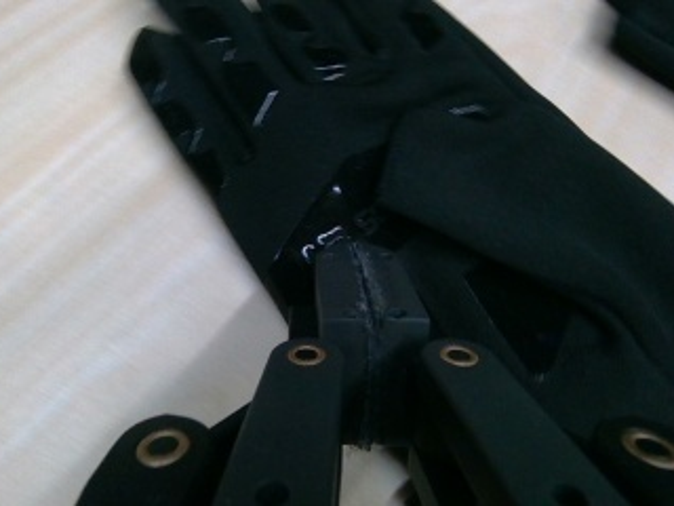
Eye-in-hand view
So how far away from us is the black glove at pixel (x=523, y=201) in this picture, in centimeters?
11.6 centimeters.

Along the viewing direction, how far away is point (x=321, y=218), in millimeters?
107 millimeters.

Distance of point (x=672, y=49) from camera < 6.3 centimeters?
Nope.

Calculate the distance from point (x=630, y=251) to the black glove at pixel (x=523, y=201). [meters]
0.027 meters.

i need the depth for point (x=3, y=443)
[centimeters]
10.0 centimeters.

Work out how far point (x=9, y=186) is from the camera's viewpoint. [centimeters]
12.1 centimeters.

